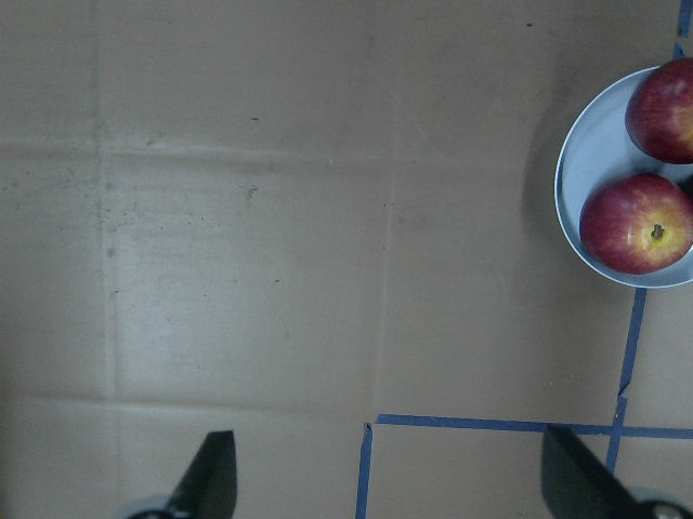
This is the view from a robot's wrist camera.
(1) Distance from the jaw tips to the apple located at [636, 218] along the approach axis? No need to be exact.
Solution: 22 cm.
(2) Say whether the arm needs to shift left or right to align with the apple located at [636, 218].
Solution: Right.
